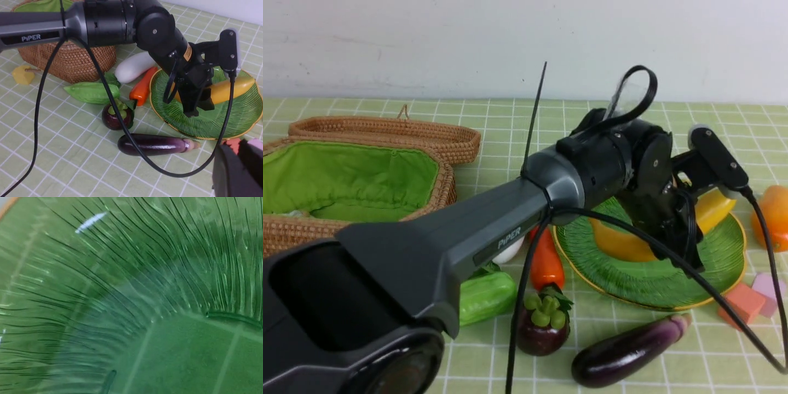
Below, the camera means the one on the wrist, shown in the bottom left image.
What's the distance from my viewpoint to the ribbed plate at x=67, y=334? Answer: ~8.5 in.
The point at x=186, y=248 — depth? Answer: ~8.3 in.
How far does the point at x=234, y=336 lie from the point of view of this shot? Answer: ~7.8 in.
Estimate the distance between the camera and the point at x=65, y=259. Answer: ~8.3 in.
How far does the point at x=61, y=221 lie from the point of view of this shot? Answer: ~8.2 in.
